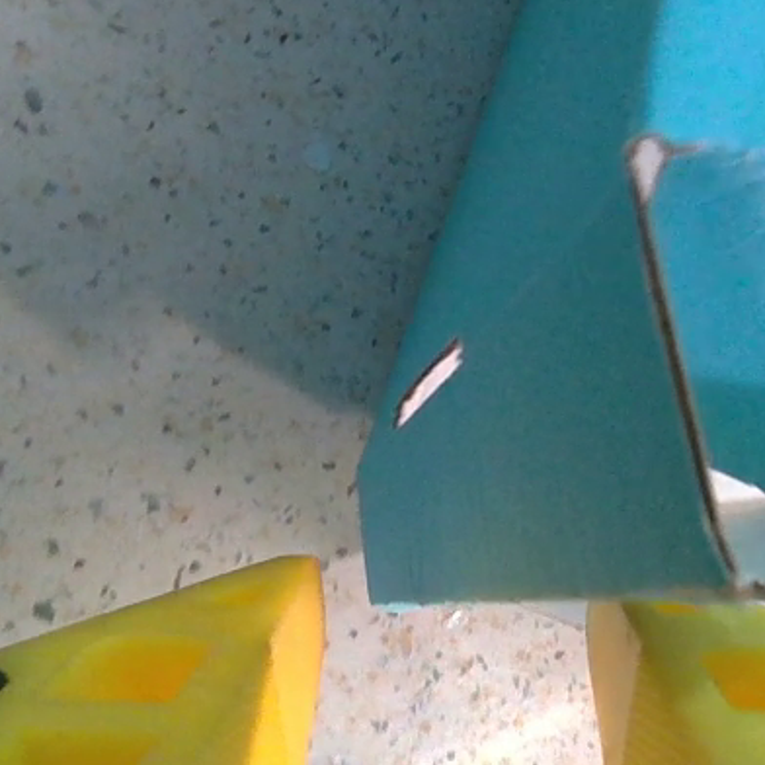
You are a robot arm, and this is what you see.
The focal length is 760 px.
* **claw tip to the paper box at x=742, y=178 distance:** 6.3 cm
